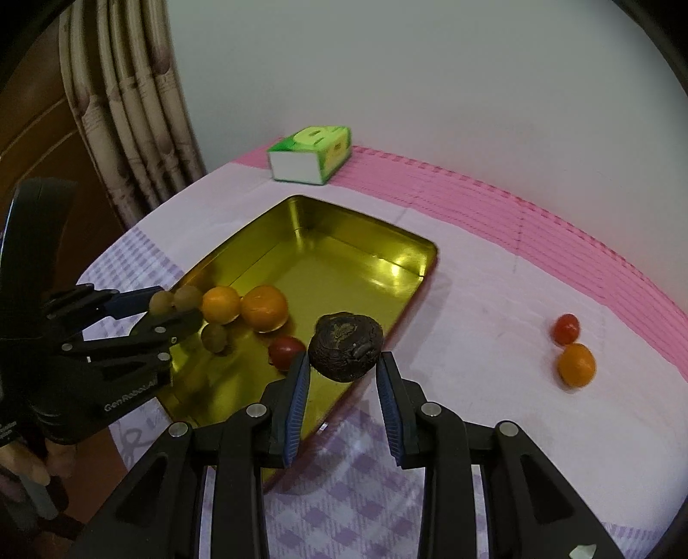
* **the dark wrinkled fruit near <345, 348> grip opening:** 0.030 metres
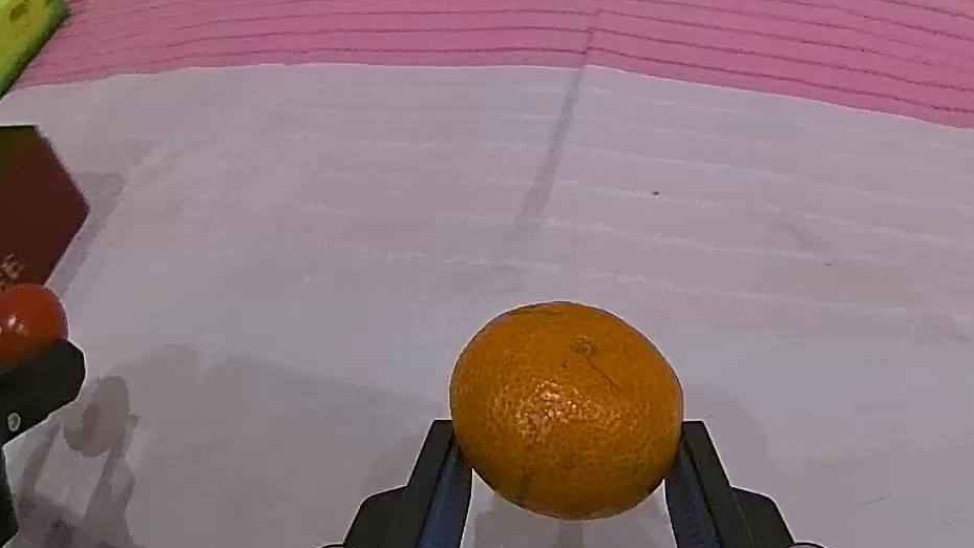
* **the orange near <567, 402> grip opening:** 0.041 metres
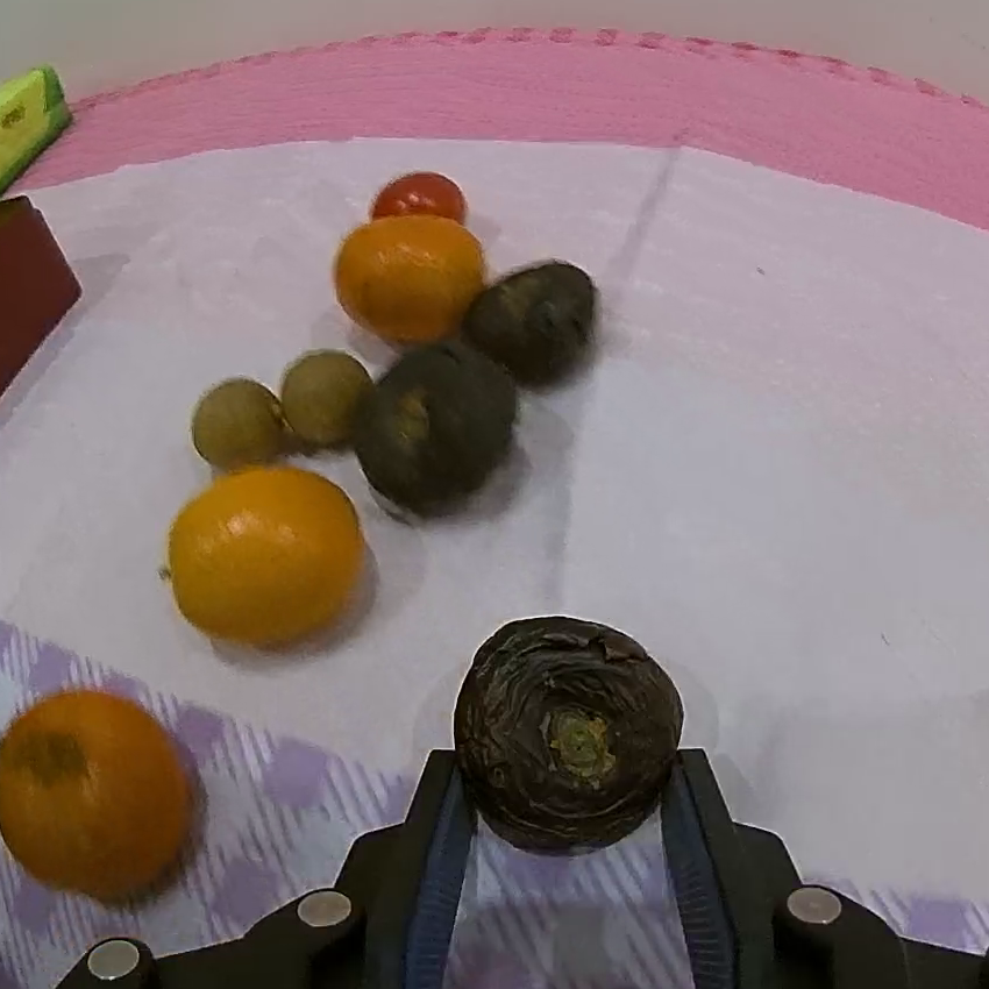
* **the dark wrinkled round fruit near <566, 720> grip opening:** 0.034 metres
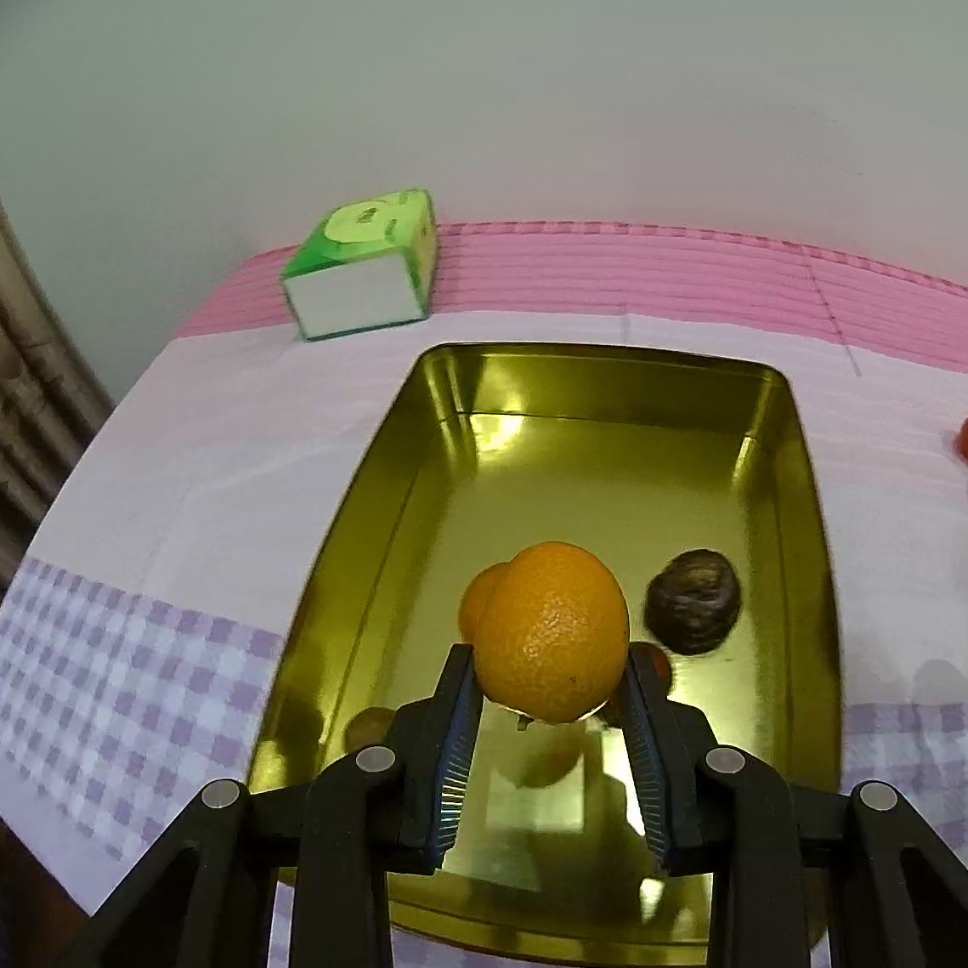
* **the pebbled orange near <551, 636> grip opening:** 0.031 metres
